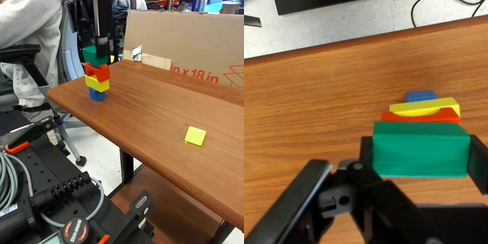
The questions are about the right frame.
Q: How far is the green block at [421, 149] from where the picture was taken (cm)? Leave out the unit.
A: 15.1
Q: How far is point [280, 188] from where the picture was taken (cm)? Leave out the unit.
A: 33.1
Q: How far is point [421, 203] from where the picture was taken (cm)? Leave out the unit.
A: 31.6
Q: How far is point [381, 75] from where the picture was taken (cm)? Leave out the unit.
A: 27.3
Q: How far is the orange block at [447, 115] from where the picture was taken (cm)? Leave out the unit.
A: 19.8
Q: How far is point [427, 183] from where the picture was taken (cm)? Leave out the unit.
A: 30.7
